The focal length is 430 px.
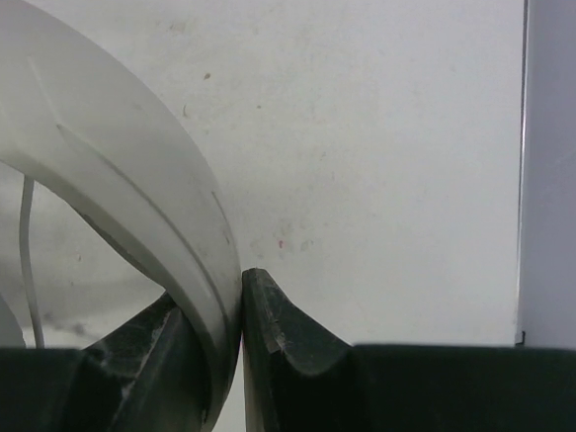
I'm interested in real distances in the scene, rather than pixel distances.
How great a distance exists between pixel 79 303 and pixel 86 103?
0.218 metres

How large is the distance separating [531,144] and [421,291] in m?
0.201

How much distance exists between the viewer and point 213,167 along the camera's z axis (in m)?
0.295

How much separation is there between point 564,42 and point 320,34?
11.08 inches

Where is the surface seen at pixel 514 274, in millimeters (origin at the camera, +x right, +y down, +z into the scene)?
(222, 58, 454)

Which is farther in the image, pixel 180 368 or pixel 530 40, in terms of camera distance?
pixel 530 40

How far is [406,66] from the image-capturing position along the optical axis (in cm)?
36.9

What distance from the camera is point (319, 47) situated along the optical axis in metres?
0.328

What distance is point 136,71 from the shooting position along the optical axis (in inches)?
10.46

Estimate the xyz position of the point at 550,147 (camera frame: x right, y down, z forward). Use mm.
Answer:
(268, -70, 477)

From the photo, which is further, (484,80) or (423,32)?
(484,80)

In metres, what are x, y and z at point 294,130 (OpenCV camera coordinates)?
(0.004, -0.063, 0.324)

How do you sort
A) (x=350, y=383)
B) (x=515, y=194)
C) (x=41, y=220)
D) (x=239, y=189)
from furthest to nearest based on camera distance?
(x=515, y=194)
(x=239, y=189)
(x=41, y=220)
(x=350, y=383)

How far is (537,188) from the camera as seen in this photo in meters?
0.478

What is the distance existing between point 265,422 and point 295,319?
3.0cm

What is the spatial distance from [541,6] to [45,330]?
52.6 centimetres

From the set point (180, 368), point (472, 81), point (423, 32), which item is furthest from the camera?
point (472, 81)

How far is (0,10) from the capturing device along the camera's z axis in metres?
0.074

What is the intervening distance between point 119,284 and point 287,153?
15.1cm

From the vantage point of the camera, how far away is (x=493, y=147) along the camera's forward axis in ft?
1.395

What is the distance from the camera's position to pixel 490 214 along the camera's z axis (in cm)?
43.0

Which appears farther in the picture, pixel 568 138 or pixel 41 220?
pixel 568 138

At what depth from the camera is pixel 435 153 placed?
391 mm
